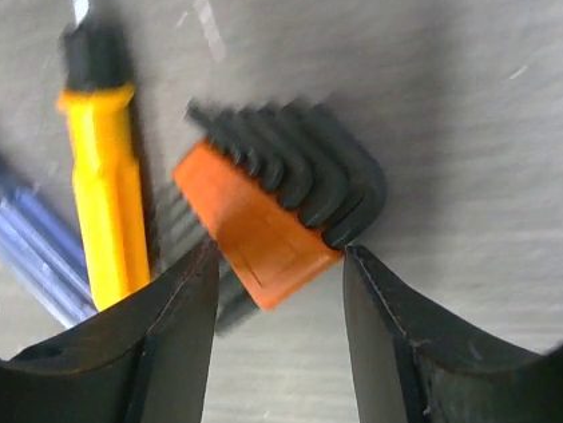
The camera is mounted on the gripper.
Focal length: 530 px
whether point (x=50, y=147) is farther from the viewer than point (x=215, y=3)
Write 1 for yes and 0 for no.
1
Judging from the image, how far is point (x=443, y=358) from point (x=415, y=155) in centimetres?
Straight-line distance, point (x=443, y=358) to point (x=415, y=155): 7.4 centimeters.
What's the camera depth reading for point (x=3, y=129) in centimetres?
In this image, the depth of point (x=3, y=129) is roughly 16.8 centimeters.
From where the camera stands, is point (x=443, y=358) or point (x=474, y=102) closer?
The nearer to the camera, of point (x=443, y=358) and point (x=474, y=102), is point (x=443, y=358).
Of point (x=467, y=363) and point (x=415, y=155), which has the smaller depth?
Of point (x=467, y=363) and point (x=415, y=155), the camera is closer to point (x=467, y=363).
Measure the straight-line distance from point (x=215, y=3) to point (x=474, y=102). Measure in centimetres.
Taking depth into account, point (x=215, y=3) and point (x=474, y=102) are 6.8 centimeters apart.
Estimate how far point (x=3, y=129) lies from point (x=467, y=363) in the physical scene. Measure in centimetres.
Going straight from point (x=467, y=363) to point (x=3, y=129) covers 15.8 centimeters.
